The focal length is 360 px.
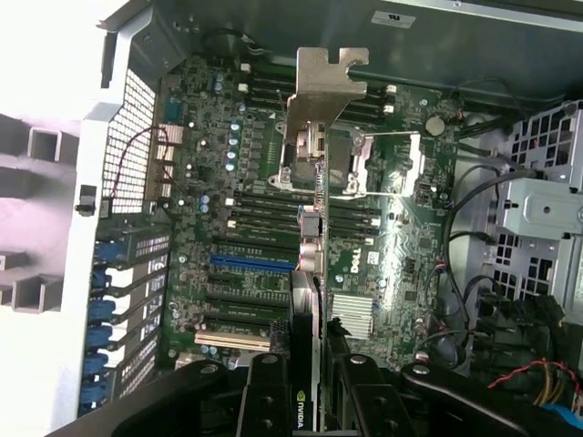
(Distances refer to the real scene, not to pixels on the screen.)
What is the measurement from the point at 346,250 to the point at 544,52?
0.778 ft

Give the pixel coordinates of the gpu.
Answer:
(311, 228)

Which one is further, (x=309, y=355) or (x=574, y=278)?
(x=574, y=278)

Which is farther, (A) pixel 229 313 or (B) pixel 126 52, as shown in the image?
(A) pixel 229 313

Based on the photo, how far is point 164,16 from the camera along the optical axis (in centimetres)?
25.4

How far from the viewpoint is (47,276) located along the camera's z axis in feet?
1.23

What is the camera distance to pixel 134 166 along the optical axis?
301 mm

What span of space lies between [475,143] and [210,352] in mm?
363

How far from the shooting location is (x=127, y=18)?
9.01 inches

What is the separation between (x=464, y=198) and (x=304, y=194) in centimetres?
15.5

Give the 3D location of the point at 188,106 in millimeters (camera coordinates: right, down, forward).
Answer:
(-105, -119, 366)

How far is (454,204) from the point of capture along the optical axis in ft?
1.24

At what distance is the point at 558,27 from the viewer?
0.801 ft

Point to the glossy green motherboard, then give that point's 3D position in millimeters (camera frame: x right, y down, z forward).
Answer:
(219, 300), at (-74, 81, 371)

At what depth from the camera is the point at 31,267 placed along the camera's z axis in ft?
1.25

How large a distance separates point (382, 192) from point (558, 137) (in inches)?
6.45

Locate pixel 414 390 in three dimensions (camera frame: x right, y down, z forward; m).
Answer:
(0.035, 0.048, 0.102)

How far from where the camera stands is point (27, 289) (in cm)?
35.3

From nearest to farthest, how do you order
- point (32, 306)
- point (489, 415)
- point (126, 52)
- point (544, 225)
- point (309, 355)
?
point (489, 415)
point (309, 355)
point (126, 52)
point (544, 225)
point (32, 306)
